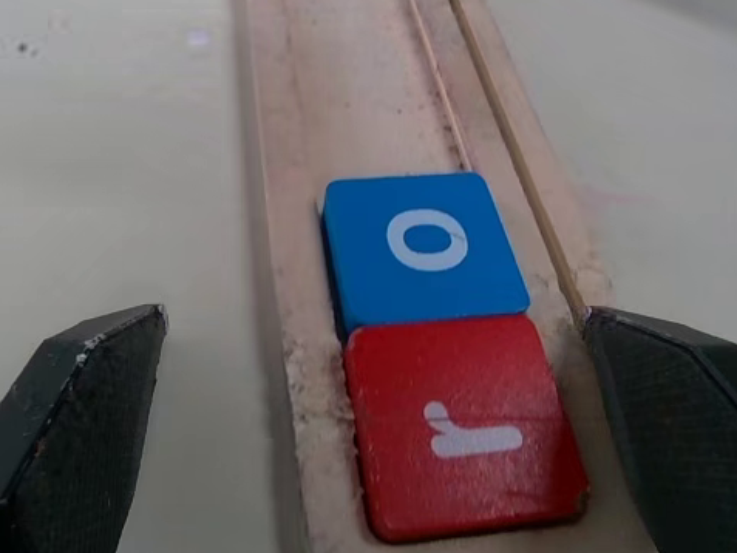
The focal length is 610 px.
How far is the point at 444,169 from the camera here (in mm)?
129

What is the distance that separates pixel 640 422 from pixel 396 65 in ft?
0.322

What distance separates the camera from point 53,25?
14.3 centimetres

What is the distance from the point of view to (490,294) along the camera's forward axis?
10.2 centimetres

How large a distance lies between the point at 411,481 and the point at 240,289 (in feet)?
0.155

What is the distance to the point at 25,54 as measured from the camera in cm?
13.7

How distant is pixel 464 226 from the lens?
109 mm

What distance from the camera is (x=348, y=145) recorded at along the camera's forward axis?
0.129m

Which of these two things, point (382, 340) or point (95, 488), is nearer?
point (95, 488)

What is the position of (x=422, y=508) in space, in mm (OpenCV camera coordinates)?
(7, 31, 82)

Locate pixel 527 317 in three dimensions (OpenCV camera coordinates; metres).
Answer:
(0.026, 0.007, 0.102)

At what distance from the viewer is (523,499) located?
85 millimetres

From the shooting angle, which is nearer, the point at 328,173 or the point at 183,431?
the point at 183,431

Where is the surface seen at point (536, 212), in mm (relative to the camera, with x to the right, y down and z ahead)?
(33, -13, 124)

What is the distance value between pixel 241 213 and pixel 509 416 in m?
0.063

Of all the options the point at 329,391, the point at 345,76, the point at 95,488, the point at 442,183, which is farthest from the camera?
the point at 345,76

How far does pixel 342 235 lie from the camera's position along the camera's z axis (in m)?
0.104

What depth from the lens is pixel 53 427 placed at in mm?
62

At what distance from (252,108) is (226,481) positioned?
83 mm

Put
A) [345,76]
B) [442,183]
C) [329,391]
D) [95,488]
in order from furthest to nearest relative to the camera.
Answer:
[345,76] → [442,183] → [329,391] → [95,488]

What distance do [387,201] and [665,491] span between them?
6.1cm

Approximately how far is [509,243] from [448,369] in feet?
0.091

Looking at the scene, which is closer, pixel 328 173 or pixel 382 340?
pixel 382 340
